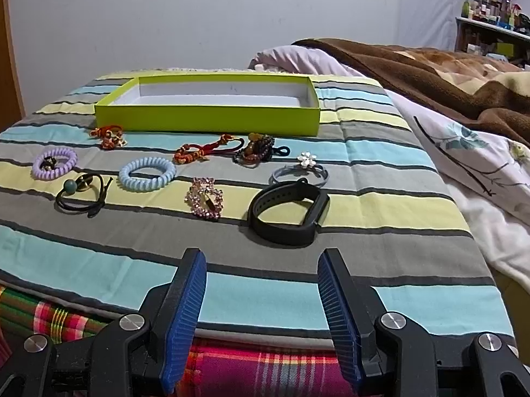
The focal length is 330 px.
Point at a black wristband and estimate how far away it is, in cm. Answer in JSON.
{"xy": [287, 235], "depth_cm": 22.2}
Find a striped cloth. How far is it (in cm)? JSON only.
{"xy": [263, 381], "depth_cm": 13.9}
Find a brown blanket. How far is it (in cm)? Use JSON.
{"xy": [489, 100], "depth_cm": 62.3}
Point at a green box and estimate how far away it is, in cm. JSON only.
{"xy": [152, 108], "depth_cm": 37.1}
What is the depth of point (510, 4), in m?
1.782
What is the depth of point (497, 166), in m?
0.429
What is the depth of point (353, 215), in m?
0.253
